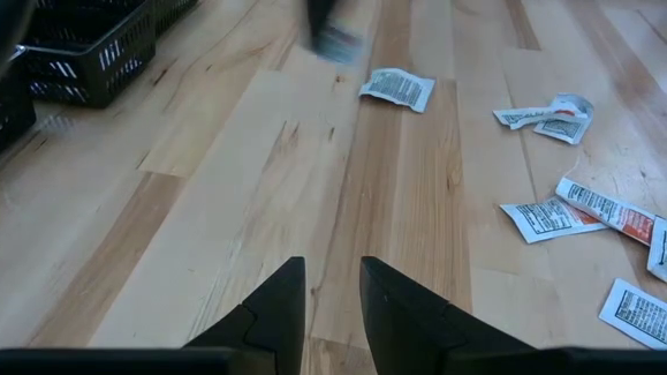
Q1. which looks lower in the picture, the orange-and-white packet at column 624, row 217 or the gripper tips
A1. the gripper tips

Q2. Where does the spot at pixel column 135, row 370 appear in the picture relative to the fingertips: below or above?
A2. below

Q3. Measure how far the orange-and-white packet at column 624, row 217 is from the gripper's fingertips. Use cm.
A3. 22

